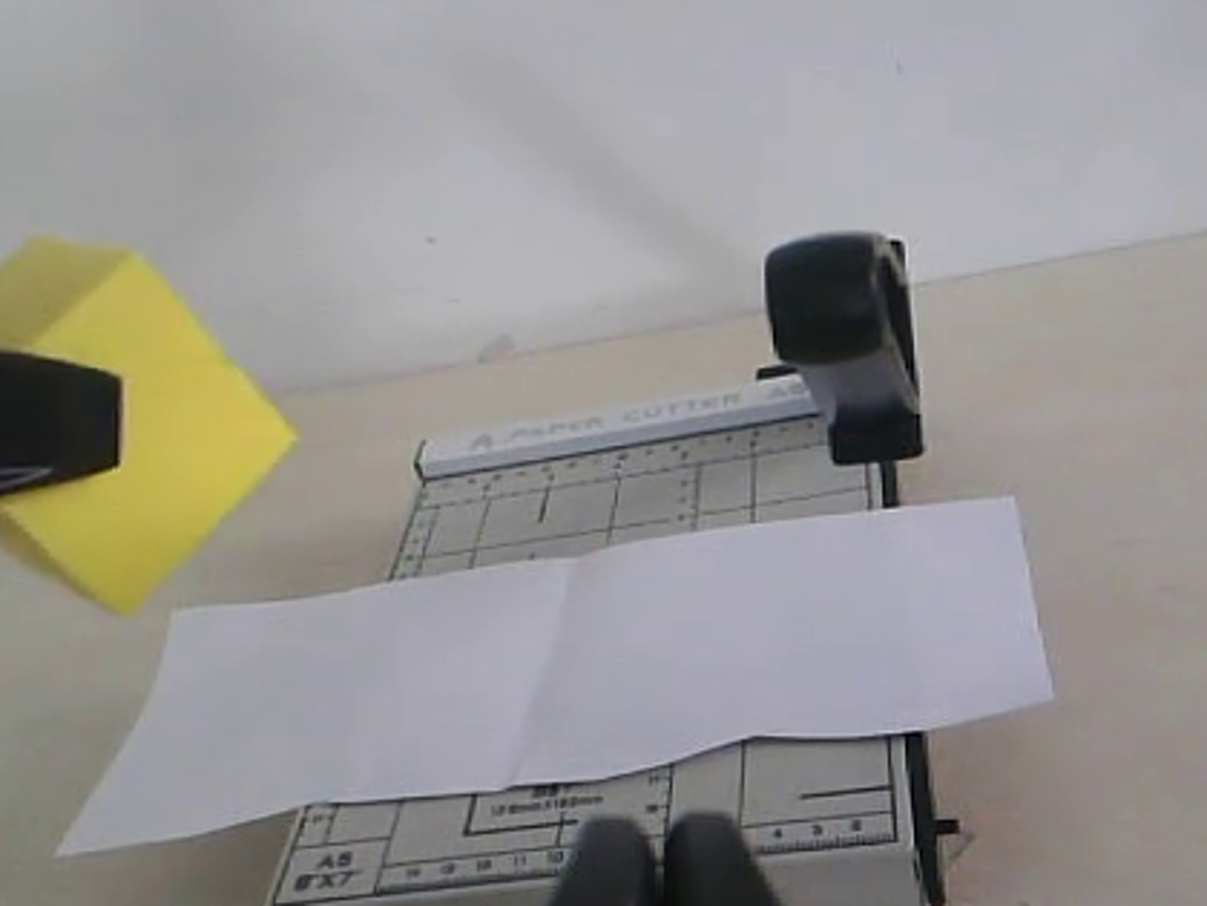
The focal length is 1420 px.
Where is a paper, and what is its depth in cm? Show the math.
Location: (860, 625)
Opposite edges: (131, 733), (1031, 598)
Apparent span = √((1031 − 131)² + (733 − 598)²) = 910 px
True span ≈ 29.3 cm
Depth = focal length × true span ÷ apparent span = 1420 × 29.3 ÷ 910 = 45.7 cm
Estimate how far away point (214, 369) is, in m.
0.335
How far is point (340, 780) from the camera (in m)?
0.422
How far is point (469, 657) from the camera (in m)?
0.452
